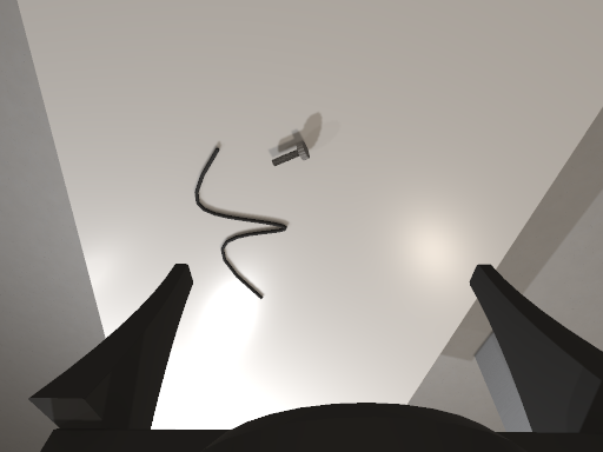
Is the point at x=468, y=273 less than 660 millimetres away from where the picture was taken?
yes
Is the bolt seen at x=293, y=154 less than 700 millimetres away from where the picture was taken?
yes
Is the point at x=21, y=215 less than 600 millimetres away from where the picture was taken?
no
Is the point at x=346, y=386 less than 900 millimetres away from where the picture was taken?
yes
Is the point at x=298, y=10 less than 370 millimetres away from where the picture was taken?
yes
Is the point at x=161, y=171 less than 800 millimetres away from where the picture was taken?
yes
